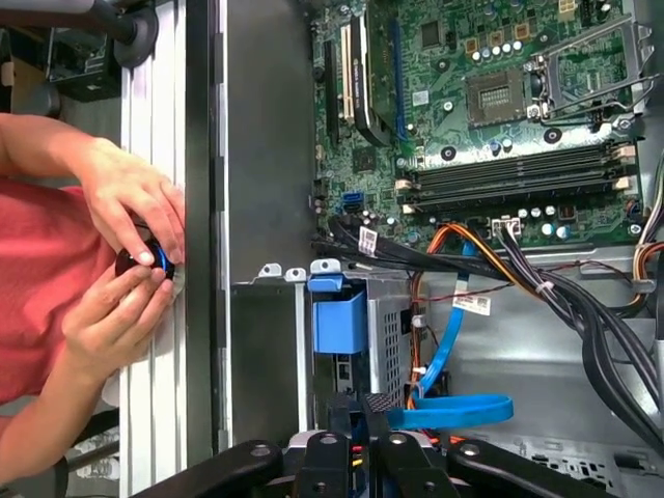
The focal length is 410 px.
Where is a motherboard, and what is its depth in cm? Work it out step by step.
Position in the image: (485, 114)
Edge pixels: (316, 124), (637, 124)
Apparent span = 637 - 316 = 321 px
Real span ≈ 24.9 cm
Distance = focal length · real span / apparent span = 410 · 24.9 / 321 = 31.8 cm
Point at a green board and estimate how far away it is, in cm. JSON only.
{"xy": [443, 72], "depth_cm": 33.8}
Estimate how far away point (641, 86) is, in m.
0.265
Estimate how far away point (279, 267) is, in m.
0.226
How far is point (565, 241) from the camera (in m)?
0.290
